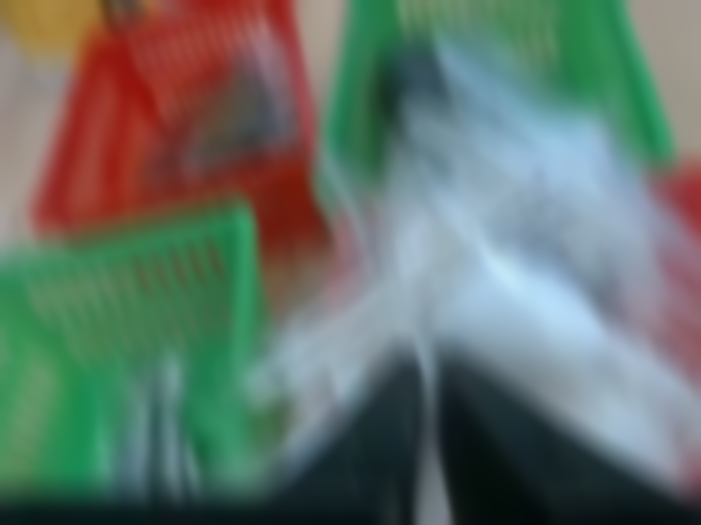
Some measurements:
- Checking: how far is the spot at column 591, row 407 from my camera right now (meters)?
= 0.110
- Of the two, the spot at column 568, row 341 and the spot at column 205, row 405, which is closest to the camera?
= spot at column 568, row 341
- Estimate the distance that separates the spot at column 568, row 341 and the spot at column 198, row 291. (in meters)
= 0.146
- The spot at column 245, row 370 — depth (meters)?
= 0.151
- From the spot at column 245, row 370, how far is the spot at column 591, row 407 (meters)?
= 0.086
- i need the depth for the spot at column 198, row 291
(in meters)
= 0.216
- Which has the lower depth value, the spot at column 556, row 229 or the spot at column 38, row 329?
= spot at column 556, row 229
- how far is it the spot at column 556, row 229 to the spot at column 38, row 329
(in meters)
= 0.195
